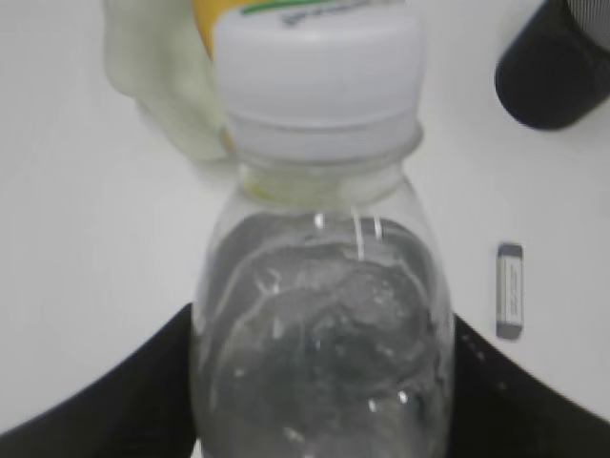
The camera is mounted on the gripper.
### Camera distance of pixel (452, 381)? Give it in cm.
9.7 cm.

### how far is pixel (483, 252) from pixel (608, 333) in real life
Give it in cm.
10.2 cm.

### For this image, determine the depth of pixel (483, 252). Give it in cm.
34.1 cm.

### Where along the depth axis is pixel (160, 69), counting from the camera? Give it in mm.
341 mm.

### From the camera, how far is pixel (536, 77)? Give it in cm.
32.8 cm.

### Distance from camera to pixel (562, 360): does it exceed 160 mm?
Yes.

